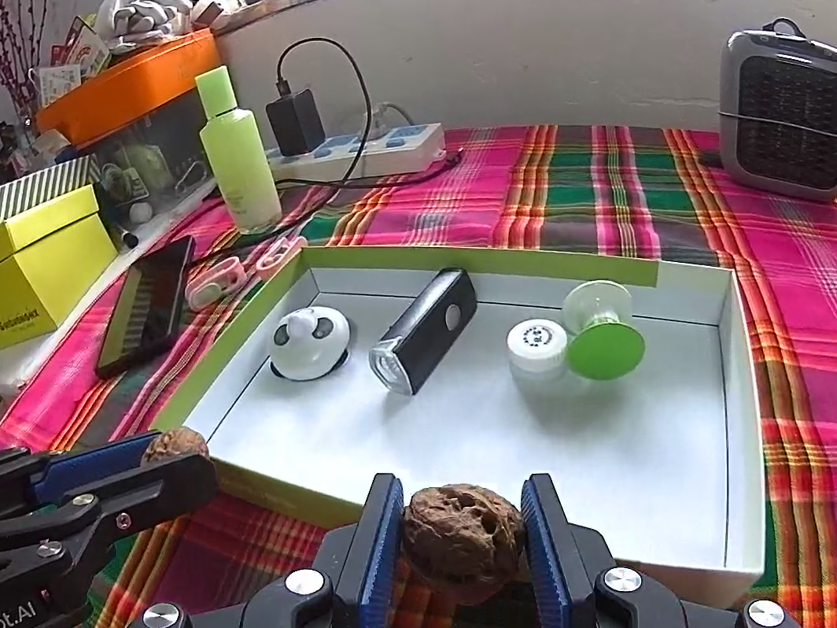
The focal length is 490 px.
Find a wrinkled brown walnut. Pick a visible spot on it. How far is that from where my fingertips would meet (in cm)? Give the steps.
Where the fingertips would meet: at (460, 501), depth ≈ 12.9 cm
Wrinkled brown walnut: at (462, 533), depth ≈ 10.1 cm
Ahead = object depth − fingertip depth = 10.1 − 12.9 = -2.8 cm
Right of the fingertips ≈ 0.0 cm
Down from the fingertips ≈ -0.1 cm
Distance = √(ahead² + right² + down²) = √((-2.8)² + 0.0² + (-0.1)²) = 2.8 cm
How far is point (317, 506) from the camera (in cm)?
16.2
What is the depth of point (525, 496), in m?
0.114
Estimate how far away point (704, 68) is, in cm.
43.6
